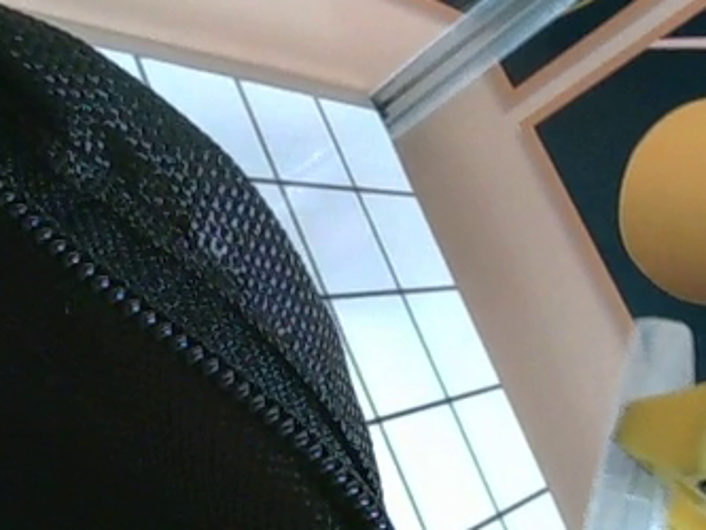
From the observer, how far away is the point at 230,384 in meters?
0.08

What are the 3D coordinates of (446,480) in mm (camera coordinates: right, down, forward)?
(71, 165, 632)

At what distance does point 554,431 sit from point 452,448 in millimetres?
170

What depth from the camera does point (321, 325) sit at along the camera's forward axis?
0.09m

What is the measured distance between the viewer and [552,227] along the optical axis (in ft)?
2.67

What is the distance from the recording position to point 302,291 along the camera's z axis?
0.294 feet

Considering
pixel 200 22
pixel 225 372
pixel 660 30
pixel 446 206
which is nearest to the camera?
pixel 225 372

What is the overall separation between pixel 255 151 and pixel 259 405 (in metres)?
0.59

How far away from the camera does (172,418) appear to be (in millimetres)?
86

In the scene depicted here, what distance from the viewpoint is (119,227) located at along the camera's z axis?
8.1cm

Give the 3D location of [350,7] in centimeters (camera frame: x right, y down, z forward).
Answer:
(-0.2, -21.9, 73.2)

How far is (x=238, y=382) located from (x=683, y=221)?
0.73 meters

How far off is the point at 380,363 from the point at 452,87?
1.148 ft

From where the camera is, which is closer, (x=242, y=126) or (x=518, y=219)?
(x=242, y=126)

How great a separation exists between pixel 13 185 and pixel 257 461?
3.6 cm

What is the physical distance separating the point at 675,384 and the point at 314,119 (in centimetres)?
52.0

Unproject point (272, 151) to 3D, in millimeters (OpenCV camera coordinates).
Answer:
(-64, -90, 678)

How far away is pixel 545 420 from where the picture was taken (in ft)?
2.59

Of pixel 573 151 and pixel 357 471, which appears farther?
pixel 573 151

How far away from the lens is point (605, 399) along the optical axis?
77.8 cm

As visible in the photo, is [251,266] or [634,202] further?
[634,202]

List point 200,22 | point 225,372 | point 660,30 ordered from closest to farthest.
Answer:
1. point 225,372
2. point 200,22
3. point 660,30

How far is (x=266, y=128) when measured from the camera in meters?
0.69
